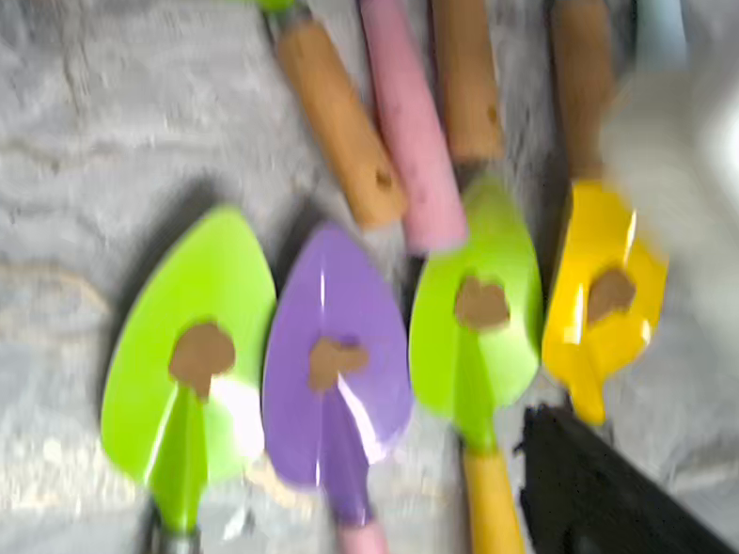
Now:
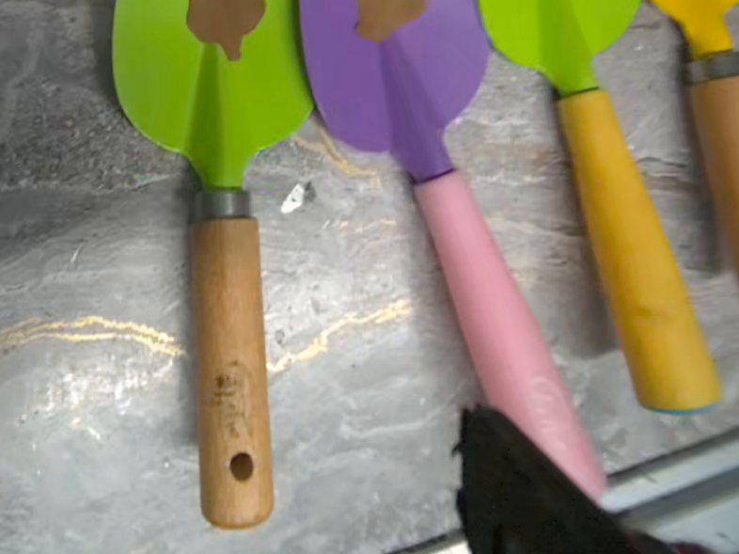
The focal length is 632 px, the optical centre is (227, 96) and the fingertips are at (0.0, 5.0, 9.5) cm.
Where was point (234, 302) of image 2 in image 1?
out of view
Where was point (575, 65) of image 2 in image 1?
[480, 419]
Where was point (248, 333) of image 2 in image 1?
out of view
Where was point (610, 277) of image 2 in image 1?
out of view
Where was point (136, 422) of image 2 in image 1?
out of view
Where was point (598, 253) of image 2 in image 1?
out of view
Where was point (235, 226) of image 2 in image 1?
out of view
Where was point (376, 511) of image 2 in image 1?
out of view
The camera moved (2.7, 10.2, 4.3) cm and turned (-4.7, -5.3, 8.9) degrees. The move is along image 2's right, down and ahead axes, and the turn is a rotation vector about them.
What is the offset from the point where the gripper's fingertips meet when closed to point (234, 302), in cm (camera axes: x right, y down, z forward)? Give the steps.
Match in image 1: out of view, so can't triangulate
Depth by eye ≈ 19.1 cm
Right of the camera ≈ 0.2 cm
Down from the camera ≈ 5.9 cm
Offset = (right, down, depth) − fingertips = (0.2, 5.9, 19.1) − (0.0, 5.0, 9.5) = (0.2, 0.9, 9.6) cm
Between the fingers? no
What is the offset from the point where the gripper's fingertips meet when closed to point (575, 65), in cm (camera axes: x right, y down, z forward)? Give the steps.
Match in image 1: (480, 419)
Lens distortion: small, but non-square pixels can throw off triangulation
Depth by eye ≈ 23.2 cm
Right of the camera = (x − centre x) × depth / focal length = (575 − 227) × 23.2 / 632 = 12.8 cm
Down from the camera = (y − centre y) × depth / focal length = (65 − 96) × 23.2 / 632 = -1.1 cm
Offset = (right, down, depth) − fingertips = (12.8, -1.1, 23.2) − (0.0, 5.0, 9.5) = (12.8, -6.1, 13.7) cm
Between the fingers? no
